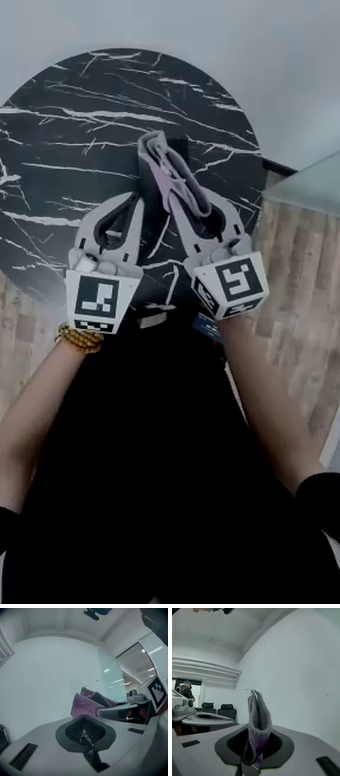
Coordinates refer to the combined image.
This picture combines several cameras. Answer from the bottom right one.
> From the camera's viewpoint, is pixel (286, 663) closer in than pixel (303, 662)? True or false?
false
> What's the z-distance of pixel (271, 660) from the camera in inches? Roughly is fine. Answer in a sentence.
The z-distance from the camera to pixel (271, 660) is 32 inches.
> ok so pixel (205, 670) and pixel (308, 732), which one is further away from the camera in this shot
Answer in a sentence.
Between pixel (205, 670) and pixel (308, 732), the one lying at greater depth is pixel (205, 670).
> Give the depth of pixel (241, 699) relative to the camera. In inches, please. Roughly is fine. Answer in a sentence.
The image puts pixel (241, 699) at a depth of 54 inches.
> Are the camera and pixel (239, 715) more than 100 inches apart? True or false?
false
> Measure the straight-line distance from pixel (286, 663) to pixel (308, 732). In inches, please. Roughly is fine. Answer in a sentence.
Between pixel (286, 663) and pixel (308, 732), the distance is 28 inches.
